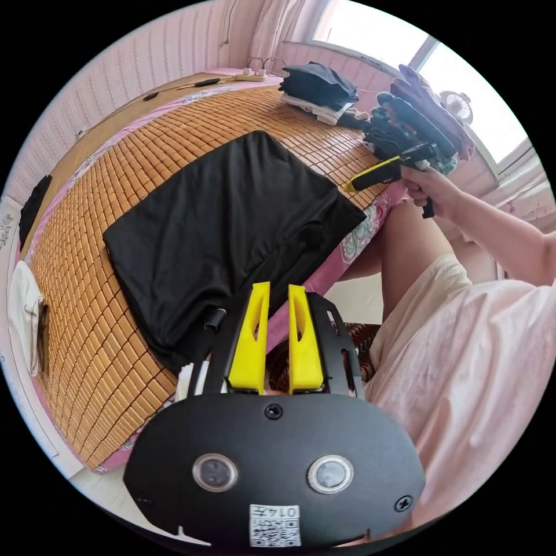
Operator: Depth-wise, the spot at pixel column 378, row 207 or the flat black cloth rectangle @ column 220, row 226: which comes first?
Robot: The flat black cloth rectangle @ column 220, row 226.
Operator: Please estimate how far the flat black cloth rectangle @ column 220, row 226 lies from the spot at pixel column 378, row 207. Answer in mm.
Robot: 423 millimetres.
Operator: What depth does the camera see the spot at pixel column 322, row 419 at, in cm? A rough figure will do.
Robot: 4 centimetres.
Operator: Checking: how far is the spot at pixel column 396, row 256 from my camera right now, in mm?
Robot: 359 millimetres.
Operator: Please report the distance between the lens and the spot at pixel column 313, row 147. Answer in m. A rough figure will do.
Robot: 0.39 metres.
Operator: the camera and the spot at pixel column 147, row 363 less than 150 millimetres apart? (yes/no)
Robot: No.
